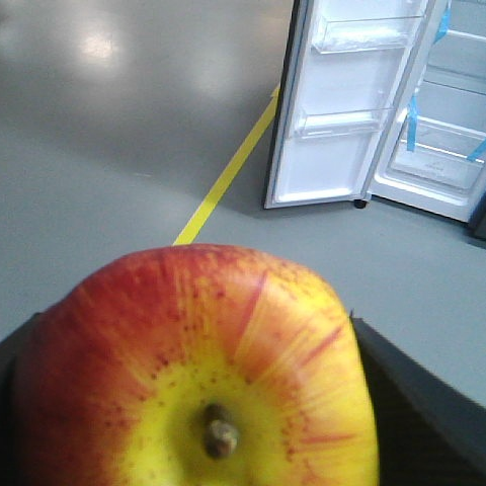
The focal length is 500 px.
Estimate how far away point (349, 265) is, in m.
1.677
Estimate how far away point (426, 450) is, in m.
0.077
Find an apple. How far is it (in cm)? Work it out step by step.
Position in the image: (195, 365)
Edges: (16, 365), (360, 365)
Size in pixels = 360 - 16 = 344 px
True size ≈ 6.3 cm
Depth = focal length * true size / size in pixels = 500 * 6.3 / 344 = 9.2 cm
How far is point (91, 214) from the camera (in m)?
1.836
